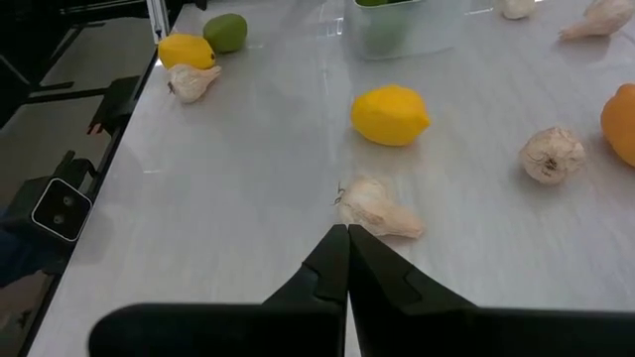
- Before I pick it up, is the lemon near (389,115) wider than 3 cm? Reply YES or NO.
= YES
- Which one is less deep in the scene, the lemon near (389,115) or the garlic bulb near (190,79)?
= lemon
- what's the real distance the lemon near (389,115) to the garlic bulb near (190,79)
In cm, please. Leave out the unit.
= 21.9
